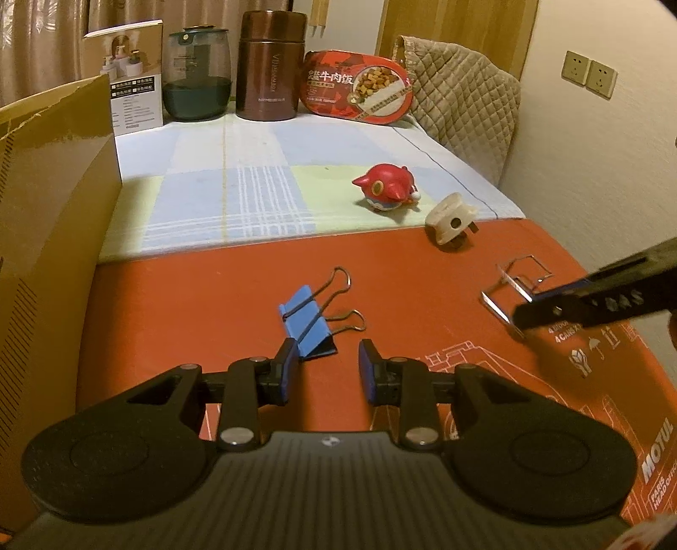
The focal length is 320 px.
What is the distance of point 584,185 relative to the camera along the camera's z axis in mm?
617

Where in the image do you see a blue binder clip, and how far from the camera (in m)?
(309, 321), 0.191 m

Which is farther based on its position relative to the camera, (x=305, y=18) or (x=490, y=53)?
(x=490, y=53)

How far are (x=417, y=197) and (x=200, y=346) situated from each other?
25.1 centimetres

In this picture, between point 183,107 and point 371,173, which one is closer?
point 371,173

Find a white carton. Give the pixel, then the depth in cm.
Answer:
(131, 93), 36.5 cm

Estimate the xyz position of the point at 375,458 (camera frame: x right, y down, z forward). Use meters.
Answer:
(0.009, 0.037, 0.054)

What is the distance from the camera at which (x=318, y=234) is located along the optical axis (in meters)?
0.266

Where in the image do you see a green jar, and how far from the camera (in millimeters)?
[197, 81], 411 millimeters

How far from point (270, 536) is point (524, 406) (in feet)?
0.209

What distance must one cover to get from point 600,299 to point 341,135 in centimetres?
43.2

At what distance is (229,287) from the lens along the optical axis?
0.686ft

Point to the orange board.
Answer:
[211,288]

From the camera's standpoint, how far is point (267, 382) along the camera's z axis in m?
0.100

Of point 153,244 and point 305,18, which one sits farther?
point 305,18

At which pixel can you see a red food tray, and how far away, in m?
(359,92), 0.505 m

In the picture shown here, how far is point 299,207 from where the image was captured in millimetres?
291

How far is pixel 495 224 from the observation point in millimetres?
326

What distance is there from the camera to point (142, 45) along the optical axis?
0.321 metres

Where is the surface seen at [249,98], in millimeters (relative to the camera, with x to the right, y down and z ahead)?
(-133, -280, 455)

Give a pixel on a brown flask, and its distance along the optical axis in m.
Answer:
(270, 67), 0.424 m

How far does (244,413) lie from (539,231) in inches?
15.91

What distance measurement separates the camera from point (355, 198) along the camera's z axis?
318mm
